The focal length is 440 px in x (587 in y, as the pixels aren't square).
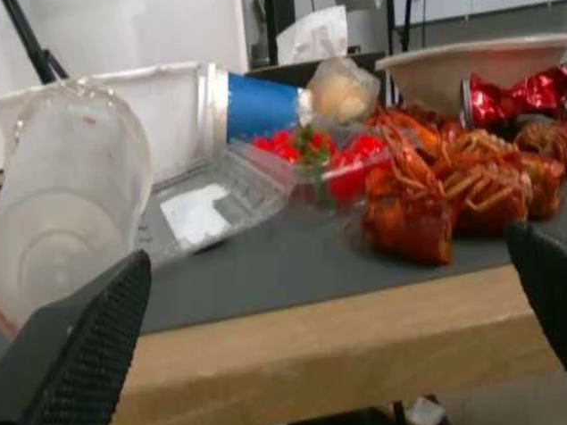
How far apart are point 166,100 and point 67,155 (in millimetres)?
249

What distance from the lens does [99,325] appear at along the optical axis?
9.0 centimetres

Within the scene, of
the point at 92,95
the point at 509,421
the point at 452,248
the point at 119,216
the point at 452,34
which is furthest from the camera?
the point at 452,34

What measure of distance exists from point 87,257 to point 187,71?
298 millimetres

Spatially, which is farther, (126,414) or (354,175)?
(354,175)

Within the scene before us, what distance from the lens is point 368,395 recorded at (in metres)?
0.17

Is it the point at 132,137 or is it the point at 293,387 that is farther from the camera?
the point at 132,137

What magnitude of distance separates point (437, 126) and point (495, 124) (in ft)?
0.16

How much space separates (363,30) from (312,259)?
275.8cm

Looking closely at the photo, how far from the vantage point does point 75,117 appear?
240 mm

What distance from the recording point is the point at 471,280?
0.645 feet

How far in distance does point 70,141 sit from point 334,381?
15.4 centimetres

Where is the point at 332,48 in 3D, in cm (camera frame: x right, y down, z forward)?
(8.4, -20.5, 72.8)

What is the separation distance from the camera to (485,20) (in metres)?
2.86

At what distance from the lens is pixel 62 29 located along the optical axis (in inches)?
29.56

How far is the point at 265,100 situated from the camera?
47.0 centimetres

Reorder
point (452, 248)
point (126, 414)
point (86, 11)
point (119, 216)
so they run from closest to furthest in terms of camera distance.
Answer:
point (126, 414)
point (119, 216)
point (452, 248)
point (86, 11)

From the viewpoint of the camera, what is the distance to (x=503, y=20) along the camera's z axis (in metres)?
2.88

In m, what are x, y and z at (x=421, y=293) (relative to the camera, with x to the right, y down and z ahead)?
(0.063, 0.028, 0.194)

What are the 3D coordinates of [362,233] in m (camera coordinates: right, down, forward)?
(0.048, 0.010, 0.260)

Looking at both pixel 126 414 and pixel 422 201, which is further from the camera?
pixel 422 201

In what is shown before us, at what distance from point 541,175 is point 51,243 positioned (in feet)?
0.78

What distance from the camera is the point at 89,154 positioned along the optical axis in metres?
0.21
